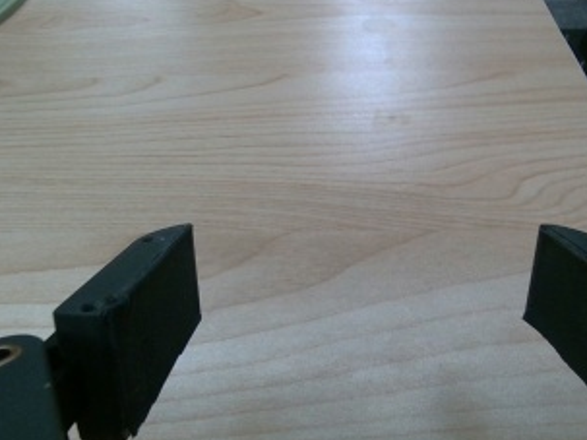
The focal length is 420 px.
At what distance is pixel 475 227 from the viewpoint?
15.2 centimetres

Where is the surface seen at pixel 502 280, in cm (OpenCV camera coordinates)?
(7.2, 2.1, 13.9)

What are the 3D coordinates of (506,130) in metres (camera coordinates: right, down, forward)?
(0.094, -0.039, 0.177)

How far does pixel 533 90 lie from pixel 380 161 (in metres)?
0.09

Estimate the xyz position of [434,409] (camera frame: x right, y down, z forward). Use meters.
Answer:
(0.041, 0.055, 0.119)

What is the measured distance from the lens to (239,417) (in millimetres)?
124

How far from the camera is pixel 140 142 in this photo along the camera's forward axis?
195 millimetres

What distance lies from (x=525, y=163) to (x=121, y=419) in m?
0.17

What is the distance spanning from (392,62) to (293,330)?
0.482 ft

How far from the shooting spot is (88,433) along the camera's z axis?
0.229ft

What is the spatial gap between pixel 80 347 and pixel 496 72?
210mm

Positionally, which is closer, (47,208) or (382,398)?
(382,398)

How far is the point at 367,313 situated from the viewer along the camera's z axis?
0.452 feet

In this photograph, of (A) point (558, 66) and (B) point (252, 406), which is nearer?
(B) point (252, 406)

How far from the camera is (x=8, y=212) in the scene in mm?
179

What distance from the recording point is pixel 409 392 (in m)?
0.12

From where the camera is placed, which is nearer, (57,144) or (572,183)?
(572,183)

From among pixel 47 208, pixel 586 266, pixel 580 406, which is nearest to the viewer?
pixel 586 266

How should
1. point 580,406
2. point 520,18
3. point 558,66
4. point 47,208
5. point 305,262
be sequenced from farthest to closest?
1. point 520,18
2. point 558,66
3. point 47,208
4. point 305,262
5. point 580,406

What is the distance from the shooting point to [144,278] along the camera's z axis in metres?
0.07

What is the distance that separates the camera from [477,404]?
11.8cm

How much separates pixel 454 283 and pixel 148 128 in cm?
15.0

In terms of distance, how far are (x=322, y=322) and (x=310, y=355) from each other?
1.1cm
